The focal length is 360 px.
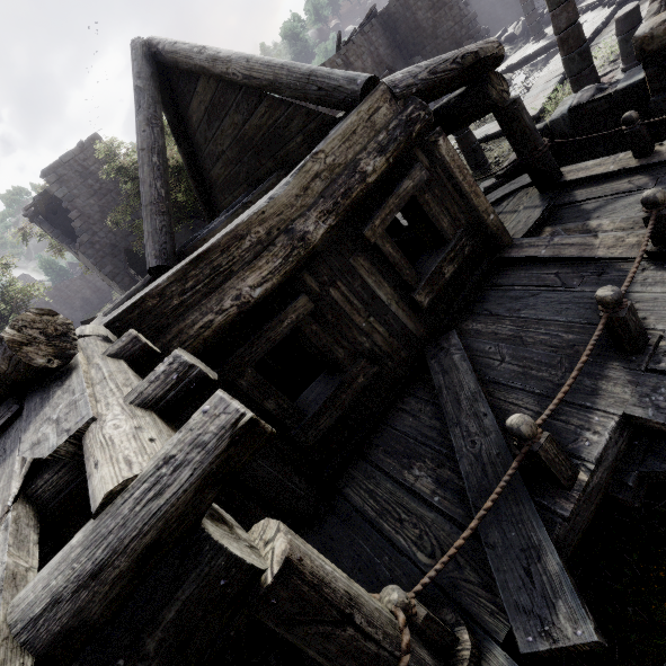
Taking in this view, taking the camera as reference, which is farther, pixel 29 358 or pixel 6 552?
pixel 29 358

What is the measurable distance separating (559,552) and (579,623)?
51cm

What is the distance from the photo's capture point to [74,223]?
21412 millimetres

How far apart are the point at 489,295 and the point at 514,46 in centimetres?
2546

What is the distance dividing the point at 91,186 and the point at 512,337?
25.9m

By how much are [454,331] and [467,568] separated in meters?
2.83

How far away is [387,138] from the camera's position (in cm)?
453

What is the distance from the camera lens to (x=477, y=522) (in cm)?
265

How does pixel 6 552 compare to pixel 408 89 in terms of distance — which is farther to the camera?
pixel 408 89

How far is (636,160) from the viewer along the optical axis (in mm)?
5638

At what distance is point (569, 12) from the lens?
27.6 ft

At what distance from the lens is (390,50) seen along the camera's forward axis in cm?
2703

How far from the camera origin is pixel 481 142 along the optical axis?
1409cm

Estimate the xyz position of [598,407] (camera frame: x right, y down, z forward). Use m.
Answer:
(2.39, 0.68, 3.30)

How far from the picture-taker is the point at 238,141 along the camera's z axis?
23.8 feet

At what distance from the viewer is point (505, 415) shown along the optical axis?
12.4 ft

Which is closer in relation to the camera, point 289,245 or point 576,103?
point 289,245

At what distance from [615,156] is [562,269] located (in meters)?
2.83

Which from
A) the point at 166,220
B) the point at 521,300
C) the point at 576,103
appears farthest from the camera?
the point at 576,103

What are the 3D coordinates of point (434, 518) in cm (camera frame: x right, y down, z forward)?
(95, 176, 340)

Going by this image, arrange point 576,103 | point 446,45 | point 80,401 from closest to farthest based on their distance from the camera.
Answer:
point 80,401
point 576,103
point 446,45

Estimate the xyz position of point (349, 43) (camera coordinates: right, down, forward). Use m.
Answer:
(1.13, -19.90, 25.15)

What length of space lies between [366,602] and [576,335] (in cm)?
347
